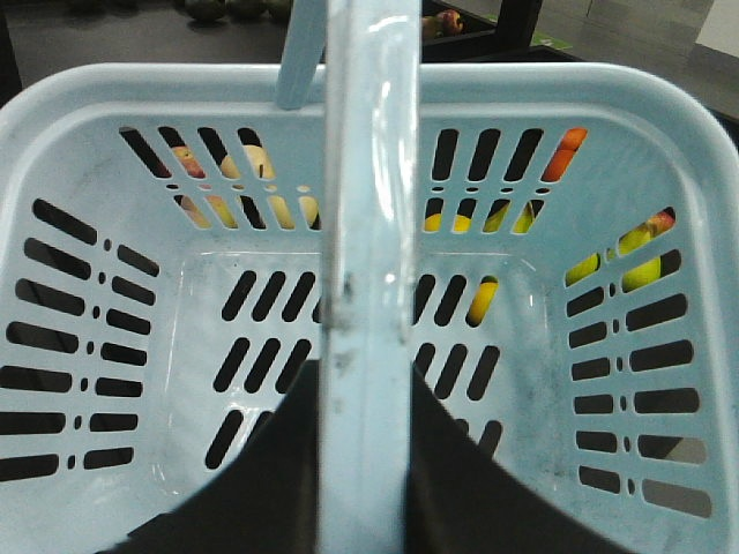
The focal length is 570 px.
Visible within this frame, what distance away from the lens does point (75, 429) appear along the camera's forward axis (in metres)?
0.26

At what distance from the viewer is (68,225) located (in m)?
0.26

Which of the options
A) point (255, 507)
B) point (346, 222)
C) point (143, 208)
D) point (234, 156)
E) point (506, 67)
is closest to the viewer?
point (255, 507)

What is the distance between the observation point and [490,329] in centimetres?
32.6

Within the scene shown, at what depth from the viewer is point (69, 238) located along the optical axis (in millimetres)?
252

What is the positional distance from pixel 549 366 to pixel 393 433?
0.25 meters

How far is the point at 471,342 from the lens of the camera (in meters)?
0.33

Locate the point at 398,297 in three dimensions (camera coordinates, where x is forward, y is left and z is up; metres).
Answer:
(0.088, -0.007, -0.007)

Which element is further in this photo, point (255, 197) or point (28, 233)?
point (255, 197)

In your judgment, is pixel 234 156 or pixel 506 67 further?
pixel 234 156

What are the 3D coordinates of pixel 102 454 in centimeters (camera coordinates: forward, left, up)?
(28.1, 12.4, -9.8)

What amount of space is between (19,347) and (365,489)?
198mm

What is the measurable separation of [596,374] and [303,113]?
0.599 ft

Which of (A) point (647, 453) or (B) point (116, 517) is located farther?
(B) point (116, 517)

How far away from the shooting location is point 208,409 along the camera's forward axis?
322 mm

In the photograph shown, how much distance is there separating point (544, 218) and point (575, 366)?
76 millimetres

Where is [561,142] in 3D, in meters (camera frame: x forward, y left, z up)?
(0.250, -0.090, 0.048)

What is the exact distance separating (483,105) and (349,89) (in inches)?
5.41

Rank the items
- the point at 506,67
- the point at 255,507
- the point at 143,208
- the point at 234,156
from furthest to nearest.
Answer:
the point at 143,208, the point at 234,156, the point at 506,67, the point at 255,507

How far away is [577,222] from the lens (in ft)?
0.90

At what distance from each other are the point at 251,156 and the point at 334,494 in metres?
0.22

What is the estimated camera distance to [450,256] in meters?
0.34

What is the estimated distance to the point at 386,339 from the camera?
0.284ft
